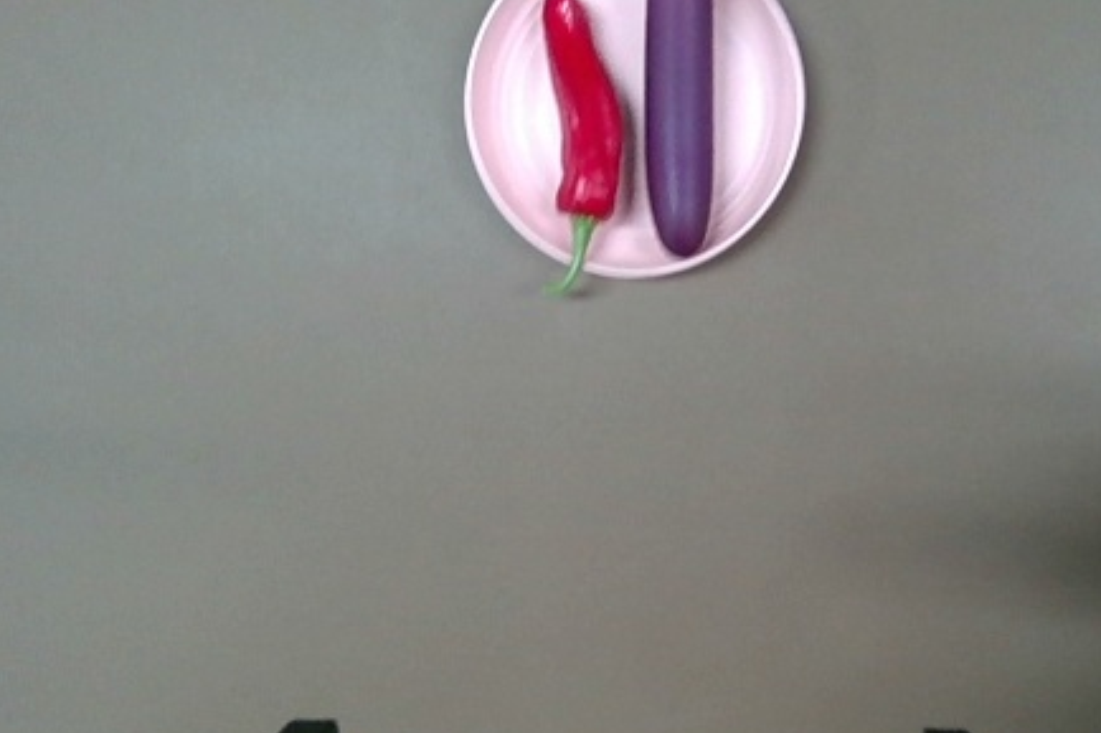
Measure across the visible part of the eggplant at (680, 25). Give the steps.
Actual size ≈ 3.6 cm
Opposite edges: (645, 25), (711, 25)
Apparent size = 711 - 645 = 66 px
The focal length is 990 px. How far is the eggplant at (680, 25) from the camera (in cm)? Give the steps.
Distance = focal length × actual size / apparent size = 990 × 3.6 / 66 = 54.0 cm
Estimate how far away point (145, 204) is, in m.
0.621
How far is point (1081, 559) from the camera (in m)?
0.620
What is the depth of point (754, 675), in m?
0.644
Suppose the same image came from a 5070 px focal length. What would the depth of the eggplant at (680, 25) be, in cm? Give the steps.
Distance = focal length × actual size / apparent size = 5070 × 3.6 / 66 = 276.5 cm
